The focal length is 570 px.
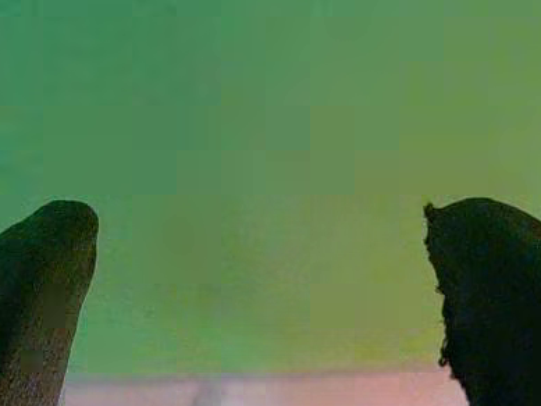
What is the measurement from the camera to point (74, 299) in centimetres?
9.0

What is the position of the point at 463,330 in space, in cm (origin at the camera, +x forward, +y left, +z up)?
(9.3, -3.0, -2.0)

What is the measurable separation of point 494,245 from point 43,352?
0.219ft

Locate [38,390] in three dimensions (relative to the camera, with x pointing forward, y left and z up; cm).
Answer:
(7.4, 3.1, -2.5)

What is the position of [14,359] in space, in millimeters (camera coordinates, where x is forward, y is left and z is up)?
(64, 30, -18)

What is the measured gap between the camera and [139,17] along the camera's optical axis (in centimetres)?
13.1

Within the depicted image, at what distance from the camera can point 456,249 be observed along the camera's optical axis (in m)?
0.10

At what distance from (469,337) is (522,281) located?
0.02m

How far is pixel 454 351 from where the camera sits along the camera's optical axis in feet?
0.32

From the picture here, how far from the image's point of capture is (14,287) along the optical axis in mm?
70

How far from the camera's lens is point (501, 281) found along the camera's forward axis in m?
0.08

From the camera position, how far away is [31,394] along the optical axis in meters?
0.07

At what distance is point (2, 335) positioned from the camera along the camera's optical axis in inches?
2.52

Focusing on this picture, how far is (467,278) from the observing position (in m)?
0.09

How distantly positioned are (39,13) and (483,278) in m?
0.11
